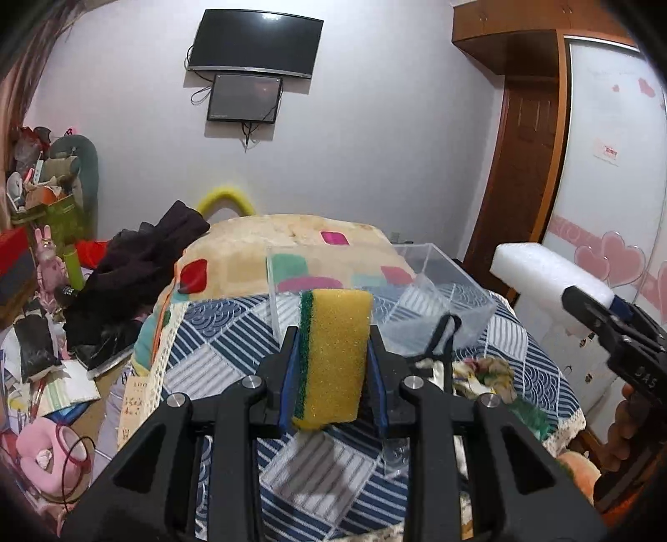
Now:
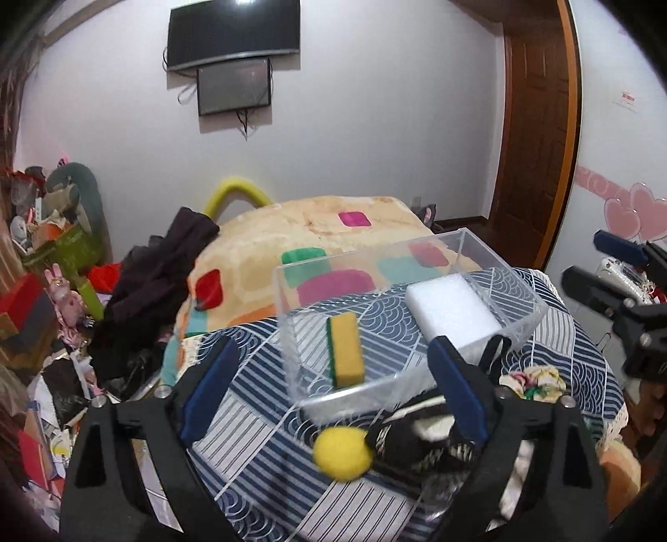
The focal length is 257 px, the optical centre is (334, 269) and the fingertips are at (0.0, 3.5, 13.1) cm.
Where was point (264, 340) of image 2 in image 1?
[248, 309]
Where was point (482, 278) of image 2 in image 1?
[444, 290]
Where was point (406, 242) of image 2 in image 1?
[379, 264]
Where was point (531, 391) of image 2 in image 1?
[483, 375]
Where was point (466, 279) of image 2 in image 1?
[430, 289]
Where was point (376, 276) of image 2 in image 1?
[348, 285]
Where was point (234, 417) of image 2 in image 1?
[212, 368]
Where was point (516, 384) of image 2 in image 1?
[468, 368]
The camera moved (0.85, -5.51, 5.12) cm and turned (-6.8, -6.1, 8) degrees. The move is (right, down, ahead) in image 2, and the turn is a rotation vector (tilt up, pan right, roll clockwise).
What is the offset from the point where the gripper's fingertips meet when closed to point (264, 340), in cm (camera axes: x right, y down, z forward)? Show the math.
In image 1: (248, 309)
Lens distortion: small
Corrected for the turn = (248, 309) rotated by (6.8, 6.1, -8) degrees = (282, 287)
Parallax in y = 287 − 340 = -53 px
Pixels from centre = 287 − 269 = 18 px
Depth = (focal length × move down − pixels from centre × move ahead) / parallax = (257 × (-5.51) − 18 × 5.12) / (-53) = (-1416.07 − 92.16) / (-53) = -1508.23 / (-53) = 28.5 cm
Right of the camera ≈ -8.1 cm
Down from the camera ≈ 8.2 cm
Offset = (right, down, depth) − fingertips = (-8.1, 8.2, 28.5) − (0.0, 3.5, 13.1) = (-8.1, 4.7, 15.4) cm
If I closed now, would that point be between the fingertips? no
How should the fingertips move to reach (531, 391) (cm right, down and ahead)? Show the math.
In image 1: (483, 375)
Lens distortion: too large to triangulate
Depth by eye ≈ 17.7 cm
Right of the camera ≈ 19.7 cm
Down from the camera ≈ 12.2 cm
Offset = (right, down, depth) − fingertips = (19.7, 12.2, 17.7) − (0.0, 3.5, 13.1) = (19.7, 8.7, 4.6) cm
If I closed now, would that point be between the fingertips? no
